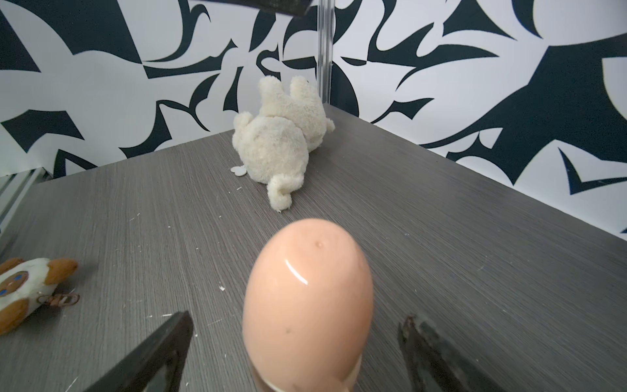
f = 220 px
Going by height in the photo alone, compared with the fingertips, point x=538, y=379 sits lower.
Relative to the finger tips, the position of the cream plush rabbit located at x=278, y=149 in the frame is higher.
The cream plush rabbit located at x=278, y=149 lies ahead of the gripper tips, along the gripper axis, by 9.9 in.
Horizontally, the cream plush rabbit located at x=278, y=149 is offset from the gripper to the left.
